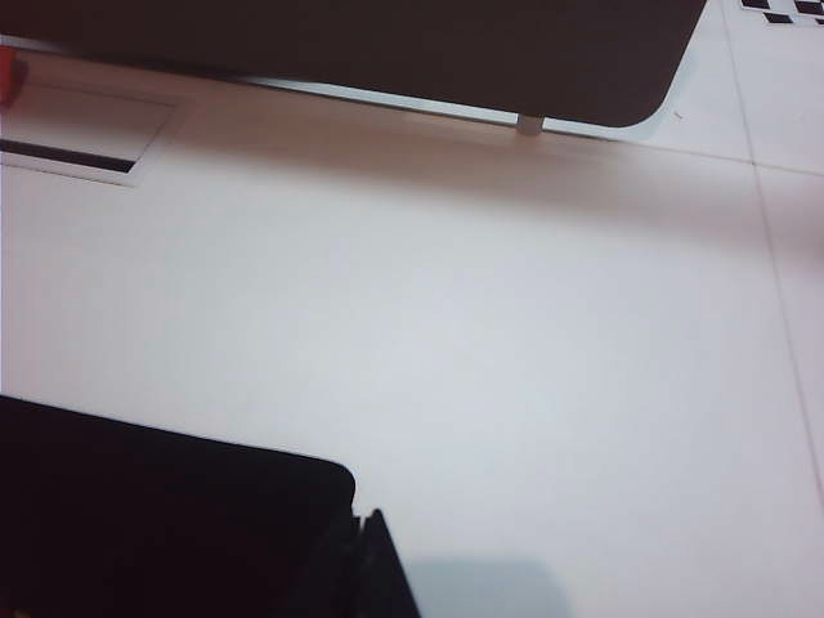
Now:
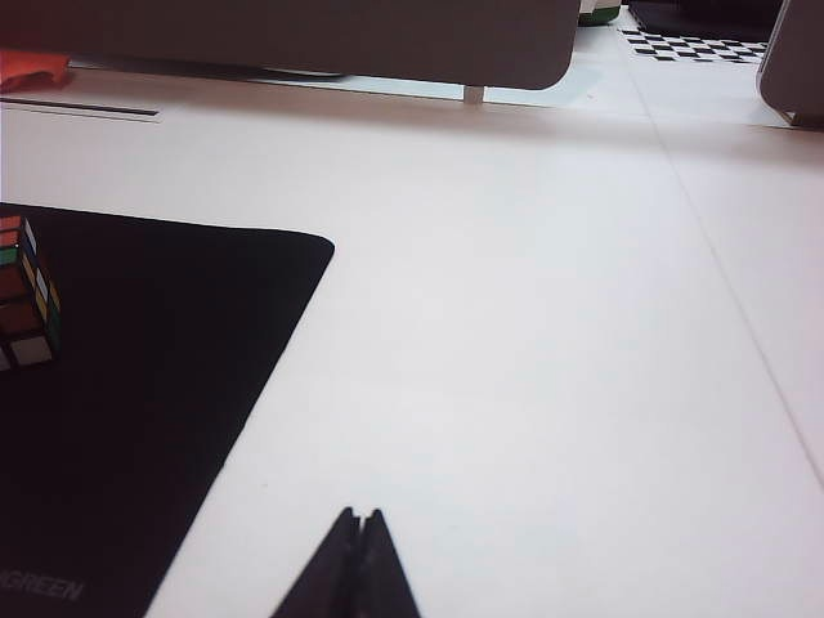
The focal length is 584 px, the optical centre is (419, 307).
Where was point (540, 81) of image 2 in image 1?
[619, 119]
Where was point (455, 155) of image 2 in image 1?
[503, 261]
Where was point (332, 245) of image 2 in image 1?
[353, 481]
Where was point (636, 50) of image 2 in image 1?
[742, 1]
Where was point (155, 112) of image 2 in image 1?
[129, 165]
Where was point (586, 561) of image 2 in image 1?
out of view
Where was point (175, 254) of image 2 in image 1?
[160, 506]
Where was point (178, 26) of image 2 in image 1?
[147, 17]
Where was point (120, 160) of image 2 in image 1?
[87, 278]
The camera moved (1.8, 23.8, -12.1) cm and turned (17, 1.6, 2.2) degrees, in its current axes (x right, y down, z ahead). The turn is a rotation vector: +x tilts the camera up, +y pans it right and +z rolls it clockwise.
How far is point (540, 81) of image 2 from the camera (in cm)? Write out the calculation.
Same point in image 1: (619, 119)
Lens distortion: small
Without the rotation = (619, 119) rotated by (-17, -1.6, -2.2) degrees = (588, 292)
Disparity in y = 292 - 81 = 211 px
Pixels from centre = 292 - 307 = -15 px
Depth = (focal length * move down - pixels from centre * move ahead) / disparity = (584 * 23.8 - (-15) * (-12.1)) / 211 = (13899.2 - 181.5) / 211 = 13717.7 / 211 = 65.0 cm
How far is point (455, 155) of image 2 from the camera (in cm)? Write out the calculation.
Same point in image 1: (503, 261)
Lens distortion: small
Without the rotation = (503, 261) rotated by (-17, -1.6, -2.2) degrees = (489, 433)
Disparity in y = 433 - 155 = 278 px
Pixels from centre = 433 - 307 = 126 px
Depth = (focal length * move down - pixels from centre * move ahead) / disparity = (584 * 23.8 - 126 * (-12.1)) / 278 = (13899.2 - (-1524.6)) / 278 = 15423.8 / 278 = 55.5 cm
